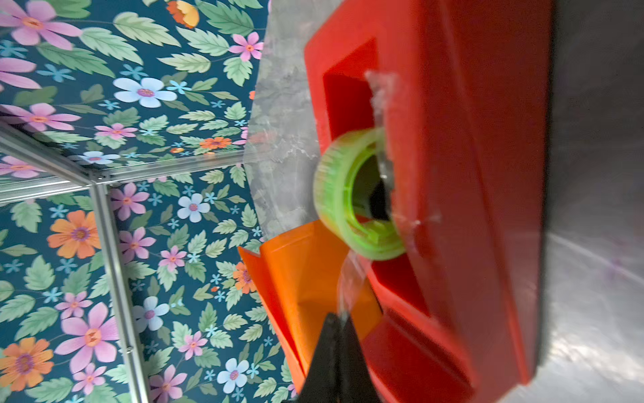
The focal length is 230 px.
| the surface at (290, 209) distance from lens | 39.8 centimeters |
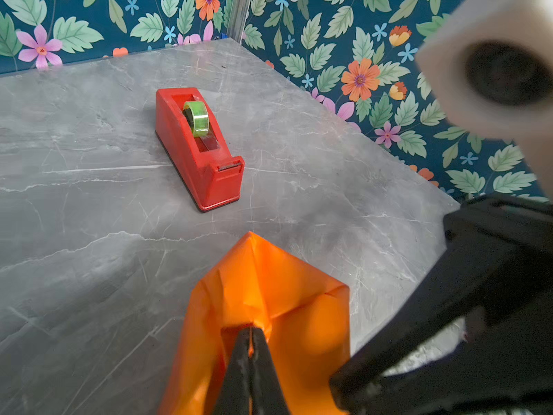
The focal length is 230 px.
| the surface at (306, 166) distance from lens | 43.0 centimeters |
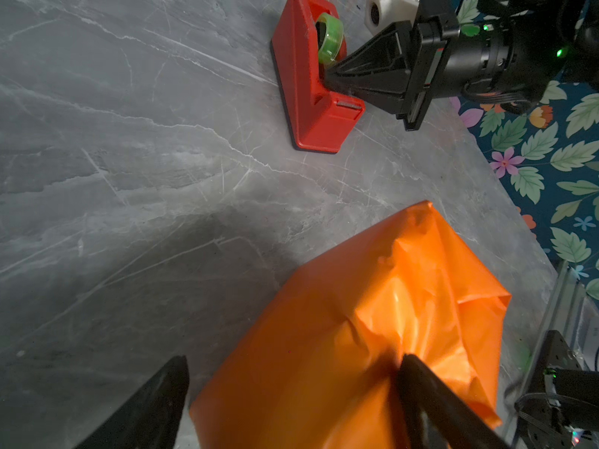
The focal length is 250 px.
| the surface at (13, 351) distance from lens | 13.4 centimeters |
